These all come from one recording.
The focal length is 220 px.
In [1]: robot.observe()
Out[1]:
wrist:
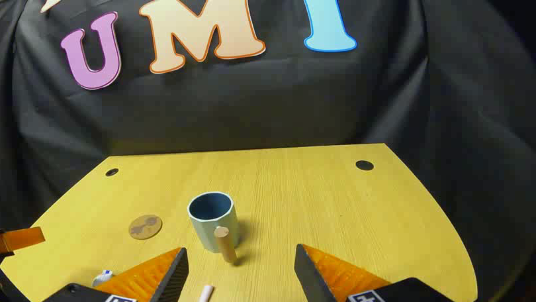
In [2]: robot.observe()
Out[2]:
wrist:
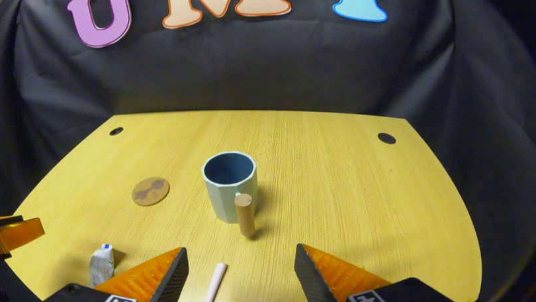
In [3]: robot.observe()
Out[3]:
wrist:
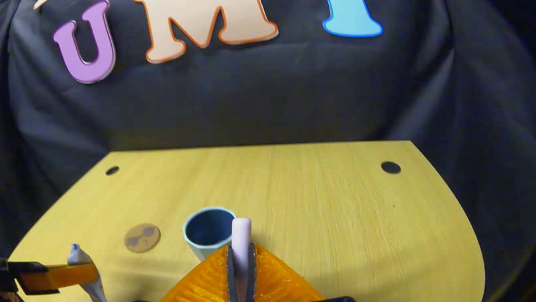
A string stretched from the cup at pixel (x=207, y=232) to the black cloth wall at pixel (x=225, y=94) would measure 41.4 cm.
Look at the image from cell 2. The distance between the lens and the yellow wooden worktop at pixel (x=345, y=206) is 34.5 cm.
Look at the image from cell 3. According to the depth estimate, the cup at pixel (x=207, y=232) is 30.4 cm from the camera.
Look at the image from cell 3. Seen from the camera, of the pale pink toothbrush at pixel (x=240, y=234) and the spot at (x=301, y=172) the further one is the spot at (x=301, y=172).
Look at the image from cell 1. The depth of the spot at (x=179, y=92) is 61.5 cm.
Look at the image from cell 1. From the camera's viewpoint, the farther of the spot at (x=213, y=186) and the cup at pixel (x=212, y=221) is the spot at (x=213, y=186).
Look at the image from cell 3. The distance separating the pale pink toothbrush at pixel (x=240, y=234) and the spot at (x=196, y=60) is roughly 53.2 cm.
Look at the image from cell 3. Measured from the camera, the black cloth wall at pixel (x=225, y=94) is 56.0 cm away.
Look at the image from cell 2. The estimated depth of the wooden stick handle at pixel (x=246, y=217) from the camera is 25.3 cm.
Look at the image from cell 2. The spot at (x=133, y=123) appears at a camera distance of 64.6 cm.
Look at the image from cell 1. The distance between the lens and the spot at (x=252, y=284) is 27.4 cm.
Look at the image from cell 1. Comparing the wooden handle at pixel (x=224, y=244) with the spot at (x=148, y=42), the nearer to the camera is the wooden handle at pixel (x=224, y=244).
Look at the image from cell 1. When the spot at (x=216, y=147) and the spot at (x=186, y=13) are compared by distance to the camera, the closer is the spot at (x=186, y=13).
